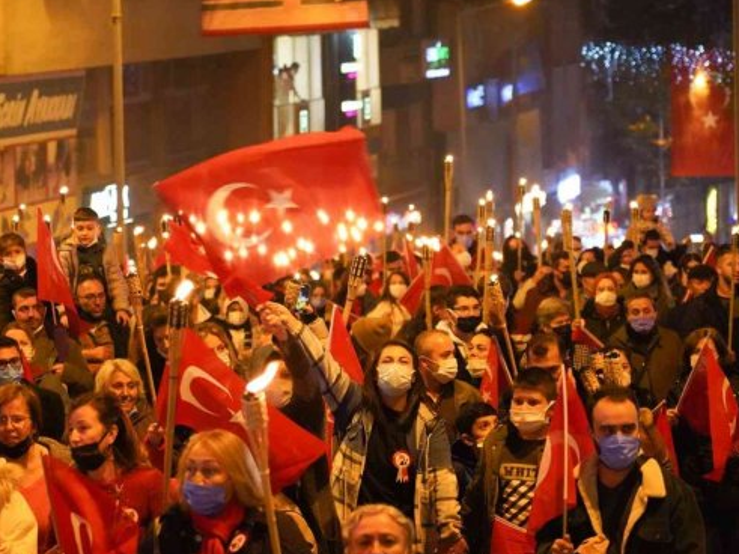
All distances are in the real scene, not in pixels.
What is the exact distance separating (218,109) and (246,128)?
1.96ft

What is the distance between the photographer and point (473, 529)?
9314 millimetres

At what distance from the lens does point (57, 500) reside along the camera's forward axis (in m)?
8.25

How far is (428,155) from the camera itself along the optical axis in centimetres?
5943

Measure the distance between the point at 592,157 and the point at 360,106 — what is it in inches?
1102

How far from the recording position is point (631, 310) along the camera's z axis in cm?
1288

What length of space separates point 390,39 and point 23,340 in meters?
44.1

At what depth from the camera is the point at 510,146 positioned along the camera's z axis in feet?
227

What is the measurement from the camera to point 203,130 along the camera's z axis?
131 feet

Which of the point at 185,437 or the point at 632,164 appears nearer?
the point at 185,437

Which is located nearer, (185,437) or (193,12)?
(185,437)

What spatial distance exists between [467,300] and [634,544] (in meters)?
5.40

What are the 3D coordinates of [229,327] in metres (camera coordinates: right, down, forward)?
(-0.87, 0.31, 14.21)

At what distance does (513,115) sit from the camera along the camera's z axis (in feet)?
228

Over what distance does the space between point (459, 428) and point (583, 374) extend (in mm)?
998

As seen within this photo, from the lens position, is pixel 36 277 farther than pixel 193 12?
No

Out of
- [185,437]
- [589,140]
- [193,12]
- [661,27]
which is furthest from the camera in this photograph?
[589,140]

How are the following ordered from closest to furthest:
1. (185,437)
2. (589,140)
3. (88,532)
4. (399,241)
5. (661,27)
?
(88,532)
(185,437)
(399,241)
(661,27)
(589,140)

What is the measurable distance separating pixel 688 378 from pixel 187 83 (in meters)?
28.3

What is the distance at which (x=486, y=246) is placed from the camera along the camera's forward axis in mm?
15421

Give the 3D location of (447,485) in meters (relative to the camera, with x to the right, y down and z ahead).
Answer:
(0.32, 0.84, 9.33)

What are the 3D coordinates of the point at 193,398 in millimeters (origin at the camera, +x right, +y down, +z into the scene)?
(-750, 516, 9787)

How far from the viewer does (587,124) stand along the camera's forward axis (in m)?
78.2
